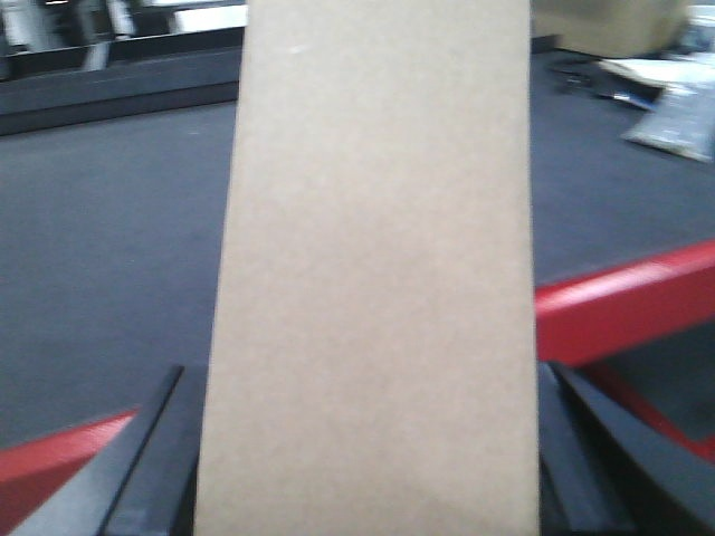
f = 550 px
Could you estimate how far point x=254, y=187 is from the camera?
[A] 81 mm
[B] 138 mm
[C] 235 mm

[A] 81 mm

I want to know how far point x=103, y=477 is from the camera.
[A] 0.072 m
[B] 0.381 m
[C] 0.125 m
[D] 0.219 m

[A] 0.072 m

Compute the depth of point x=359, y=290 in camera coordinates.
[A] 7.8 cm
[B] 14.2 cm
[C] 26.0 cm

[A] 7.8 cm

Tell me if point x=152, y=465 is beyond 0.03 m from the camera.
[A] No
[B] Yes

[B] Yes

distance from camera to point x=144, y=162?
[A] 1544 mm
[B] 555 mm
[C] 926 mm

[C] 926 mm

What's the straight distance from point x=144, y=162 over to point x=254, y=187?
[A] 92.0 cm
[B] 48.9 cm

[A] 92.0 cm

